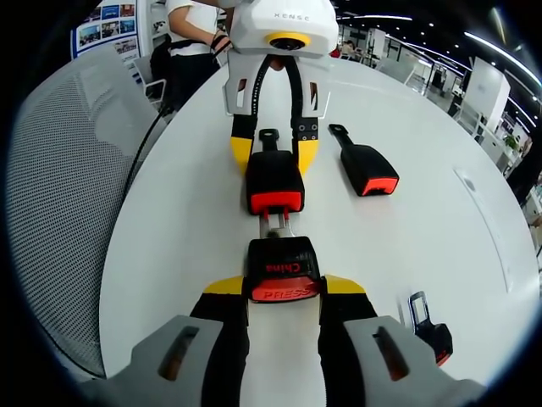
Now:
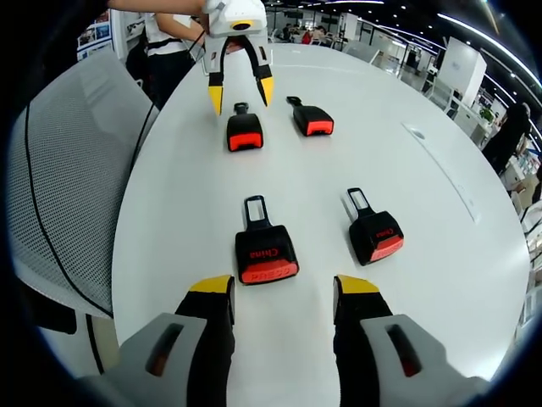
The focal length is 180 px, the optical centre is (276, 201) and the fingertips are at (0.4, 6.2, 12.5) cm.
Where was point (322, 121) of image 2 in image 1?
[385, 178]
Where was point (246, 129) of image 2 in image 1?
[279, 183]
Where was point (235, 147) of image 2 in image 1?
[260, 210]
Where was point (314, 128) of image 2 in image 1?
[373, 187]
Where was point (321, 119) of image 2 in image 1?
[383, 174]
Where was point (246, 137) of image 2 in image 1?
[278, 197]
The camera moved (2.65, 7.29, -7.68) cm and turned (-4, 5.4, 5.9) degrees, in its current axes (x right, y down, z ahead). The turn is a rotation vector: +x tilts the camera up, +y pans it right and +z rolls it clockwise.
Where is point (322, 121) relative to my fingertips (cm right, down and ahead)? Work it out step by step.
In image 1: (385, 178)
Lens distortion: too large to triangulate
Depth by eye ≈ 25.0 cm
Right of the camera ≈ 7.0 cm
Down from the camera ≈ -12.1 cm
Offset = (right, down, depth) − fingertips = (7.0, -12.1, 25.0) − (0.4, 6.2, 12.5) = (6.6, -18.3, 12.5) cm
Between the fingers? no
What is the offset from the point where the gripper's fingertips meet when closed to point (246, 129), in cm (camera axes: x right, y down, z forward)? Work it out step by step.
In image 1: (279, 183)
Lens distortion: too large to triangulate
Depth by eye ≈ 22.8 cm
Right of the camera ≈ -4.1 cm
Down from the camera ≈ -9.7 cm
Offset = (right, down, depth) − fingertips = (-4.1, -9.7, 22.8) − (0.4, 6.2, 12.5) = (-4.5, -15.9, 10.3) cm
Between the fingers? no
